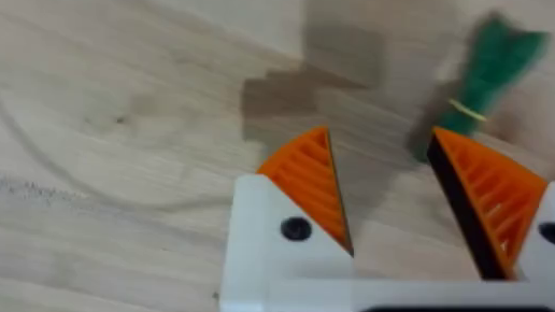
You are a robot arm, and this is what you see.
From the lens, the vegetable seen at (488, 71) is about 22.0 cm away.
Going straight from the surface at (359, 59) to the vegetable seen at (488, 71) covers 7.4 cm.
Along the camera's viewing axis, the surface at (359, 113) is 23.7 cm out.
